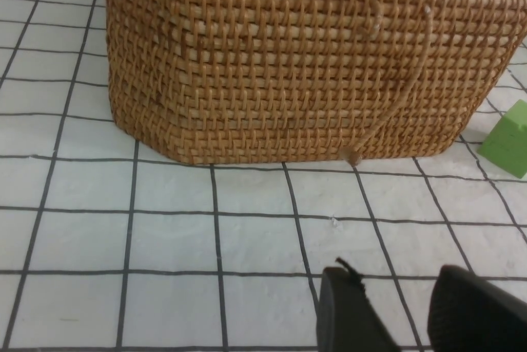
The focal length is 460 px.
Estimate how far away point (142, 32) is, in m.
0.242
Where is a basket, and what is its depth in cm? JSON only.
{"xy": [303, 75], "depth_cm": 25.2}
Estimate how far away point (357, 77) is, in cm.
25.8
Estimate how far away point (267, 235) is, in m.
0.256
